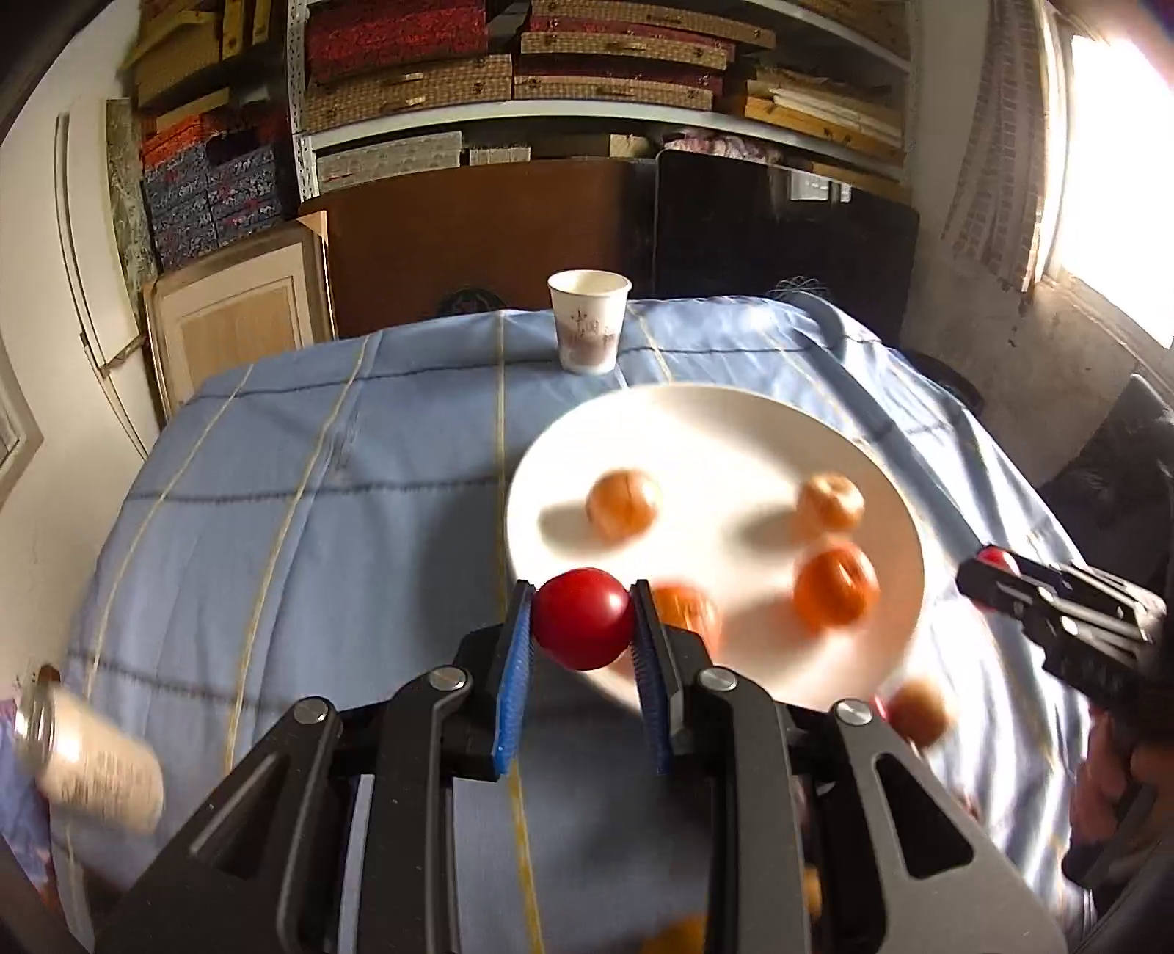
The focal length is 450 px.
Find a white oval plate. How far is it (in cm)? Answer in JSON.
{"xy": [705, 426], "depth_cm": 32.8}
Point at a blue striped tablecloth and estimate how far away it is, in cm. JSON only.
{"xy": [331, 470], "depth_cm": 30.8}
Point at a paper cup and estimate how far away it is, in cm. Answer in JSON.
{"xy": [589, 320], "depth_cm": 36.9}
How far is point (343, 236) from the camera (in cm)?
93.0
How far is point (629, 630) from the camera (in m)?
0.108
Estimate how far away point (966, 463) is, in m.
0.322
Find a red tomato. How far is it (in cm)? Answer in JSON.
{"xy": [584, 618], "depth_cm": 10.6}
